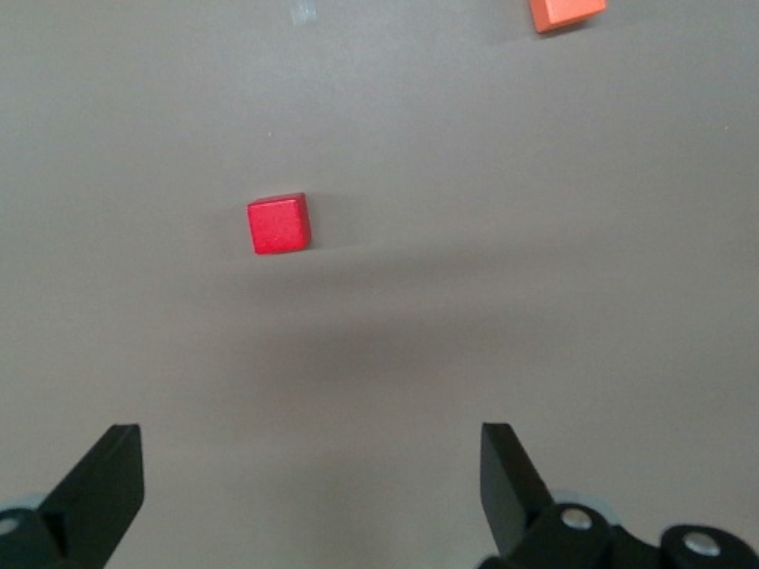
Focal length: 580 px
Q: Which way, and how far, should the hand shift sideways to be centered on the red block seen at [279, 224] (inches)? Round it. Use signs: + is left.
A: 2
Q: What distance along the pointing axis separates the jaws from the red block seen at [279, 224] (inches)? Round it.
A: 15
